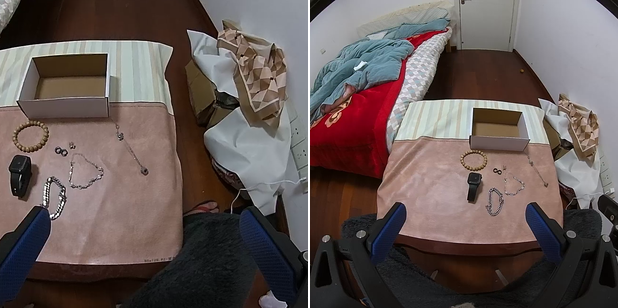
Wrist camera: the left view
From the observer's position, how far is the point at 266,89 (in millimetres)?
728

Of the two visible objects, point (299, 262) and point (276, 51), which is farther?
point (276, 51)

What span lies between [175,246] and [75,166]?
236 millimetres

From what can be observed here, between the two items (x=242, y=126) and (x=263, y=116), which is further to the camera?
(x=242, y=126)

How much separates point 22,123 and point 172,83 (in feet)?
2.65

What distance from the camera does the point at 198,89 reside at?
0.92 meters

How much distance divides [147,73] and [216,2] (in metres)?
1.04

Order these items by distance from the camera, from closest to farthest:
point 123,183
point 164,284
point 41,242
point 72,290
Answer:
point 41,242 < point 164,284 < point 123,183 < point 72,290

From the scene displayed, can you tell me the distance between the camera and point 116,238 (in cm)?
37.0

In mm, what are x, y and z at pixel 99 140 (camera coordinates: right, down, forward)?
(-106, -26, 435)

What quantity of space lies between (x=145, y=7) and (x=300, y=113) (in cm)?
123.7

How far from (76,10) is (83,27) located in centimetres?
22.7

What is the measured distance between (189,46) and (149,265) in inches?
47.66

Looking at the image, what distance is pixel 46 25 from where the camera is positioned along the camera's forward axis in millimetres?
1139

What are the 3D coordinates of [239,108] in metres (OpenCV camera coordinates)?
(0.328, -0.173, 0.809)

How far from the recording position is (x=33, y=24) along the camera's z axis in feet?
3.71

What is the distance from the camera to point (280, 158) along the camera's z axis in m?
0.75

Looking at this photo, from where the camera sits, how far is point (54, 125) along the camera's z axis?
43.2 centimetres

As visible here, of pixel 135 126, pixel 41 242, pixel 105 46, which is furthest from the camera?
pixel 105 46

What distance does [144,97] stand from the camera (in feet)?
1.60

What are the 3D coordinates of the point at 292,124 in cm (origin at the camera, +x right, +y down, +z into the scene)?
(52.9, -10.4, 74.1)

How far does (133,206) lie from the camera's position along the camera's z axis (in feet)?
1.30

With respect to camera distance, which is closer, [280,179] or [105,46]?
[105,46]
